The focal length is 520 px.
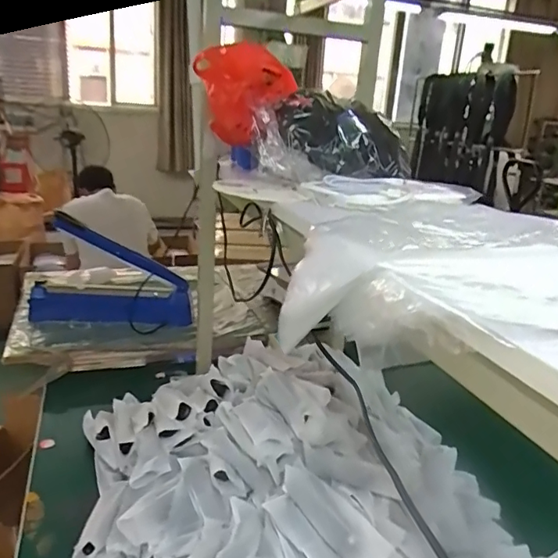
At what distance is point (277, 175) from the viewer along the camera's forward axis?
79.1cm

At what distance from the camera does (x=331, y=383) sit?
918 millimetres

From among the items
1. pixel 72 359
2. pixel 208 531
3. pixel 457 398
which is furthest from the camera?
pixel 72 359

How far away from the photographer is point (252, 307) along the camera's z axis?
1.40 metres

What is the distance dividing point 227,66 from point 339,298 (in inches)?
21.51

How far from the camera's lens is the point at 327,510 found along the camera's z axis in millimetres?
615

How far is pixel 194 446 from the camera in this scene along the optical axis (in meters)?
0.83

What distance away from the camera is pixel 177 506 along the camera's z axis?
2.341 feet

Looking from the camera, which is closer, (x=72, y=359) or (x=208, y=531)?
(x=208, y=531)

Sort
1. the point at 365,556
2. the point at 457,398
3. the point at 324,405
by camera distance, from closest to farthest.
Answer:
the point at 365,556
the point at 324,405
the point at 457,398

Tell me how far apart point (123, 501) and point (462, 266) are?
0.59m

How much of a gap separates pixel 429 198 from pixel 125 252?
765 millimetres

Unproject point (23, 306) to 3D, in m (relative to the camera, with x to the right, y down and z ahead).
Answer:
(-0.631, 0.069, 1.276)

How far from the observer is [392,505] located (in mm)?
665

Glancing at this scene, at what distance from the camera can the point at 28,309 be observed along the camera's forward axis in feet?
4.18

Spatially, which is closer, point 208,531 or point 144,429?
point 208,531

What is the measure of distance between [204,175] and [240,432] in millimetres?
542

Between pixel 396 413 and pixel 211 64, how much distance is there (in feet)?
2.35

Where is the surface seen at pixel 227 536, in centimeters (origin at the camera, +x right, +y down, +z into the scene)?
(-6.4, 32.1, 64.3)

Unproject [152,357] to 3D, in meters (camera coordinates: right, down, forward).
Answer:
(-0.298, 0.185, 1.216)

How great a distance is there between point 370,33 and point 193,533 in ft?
3.10

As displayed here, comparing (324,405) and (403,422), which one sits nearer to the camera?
(324,405)

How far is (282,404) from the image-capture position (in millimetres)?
780
